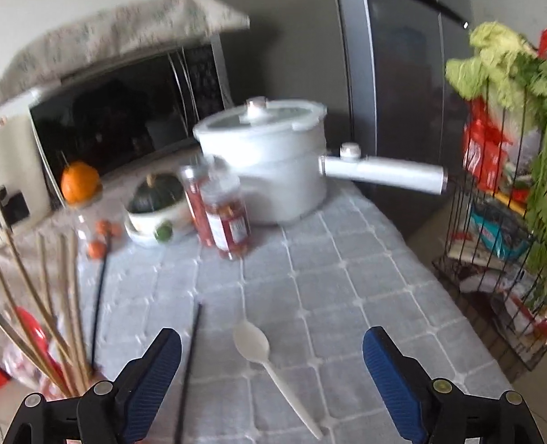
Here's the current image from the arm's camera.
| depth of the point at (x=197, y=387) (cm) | 25 |
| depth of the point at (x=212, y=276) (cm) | 40 |
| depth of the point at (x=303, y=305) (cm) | 33 |
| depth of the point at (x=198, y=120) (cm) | 62 |
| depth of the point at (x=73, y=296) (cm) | 15 |
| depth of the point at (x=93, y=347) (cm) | 30 |
